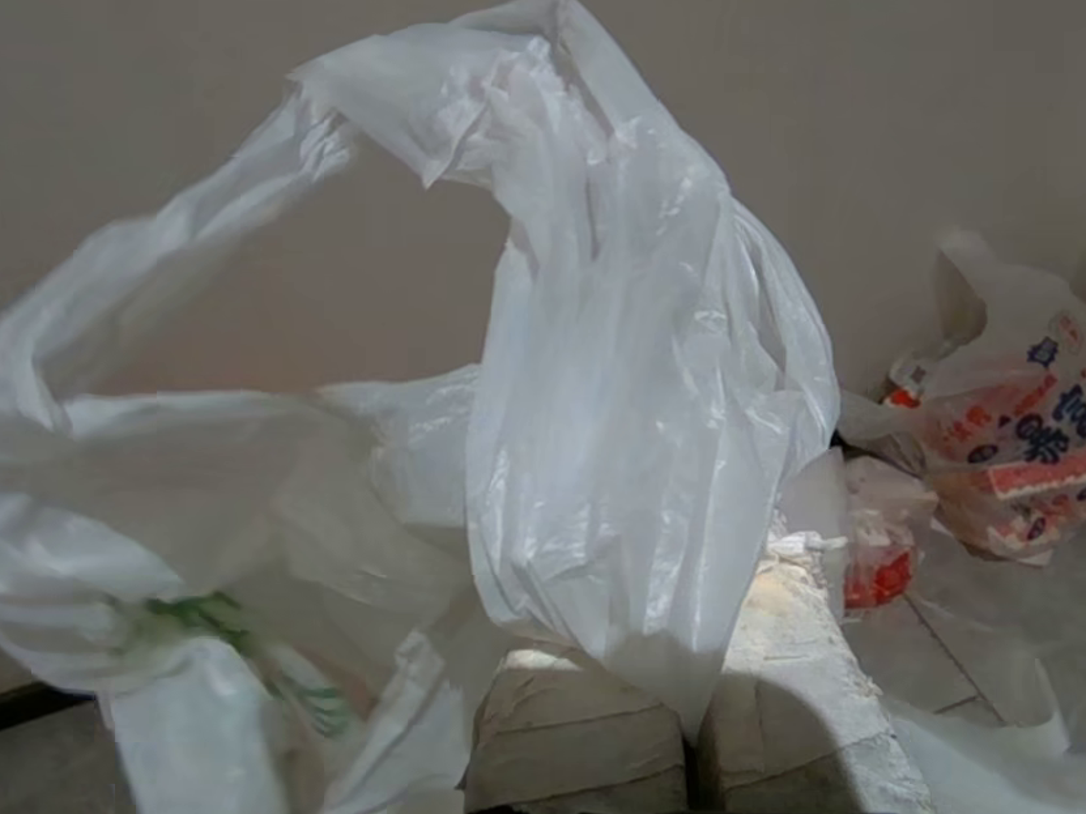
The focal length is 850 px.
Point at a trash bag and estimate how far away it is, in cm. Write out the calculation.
Location: (1020, 418)
Opposite edges: (941, 507), (1085, 305)
Span in the image = √((1085 − 941)² + (507 − 305)²) = 248 px
True span ≈ 27.1 cm
Distance from the camera = focal length × true span ÷ span in the image = 850 × 27.1 ÷ 248 = 92.9 cm
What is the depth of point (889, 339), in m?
1.026
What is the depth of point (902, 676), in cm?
89.8
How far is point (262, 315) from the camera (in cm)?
71.9
